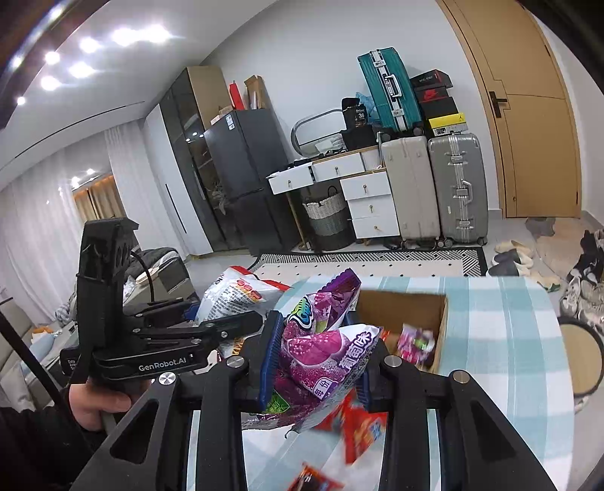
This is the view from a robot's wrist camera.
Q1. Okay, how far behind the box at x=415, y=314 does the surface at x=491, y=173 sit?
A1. Around 1.1 m.

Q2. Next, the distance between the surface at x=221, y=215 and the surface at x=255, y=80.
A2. Around 1.6 m.

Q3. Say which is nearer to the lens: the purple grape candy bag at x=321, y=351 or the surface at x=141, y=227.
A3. The purple grape candy bag at x=321, y=351.

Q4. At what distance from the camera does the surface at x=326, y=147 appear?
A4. Around 1.9 m.

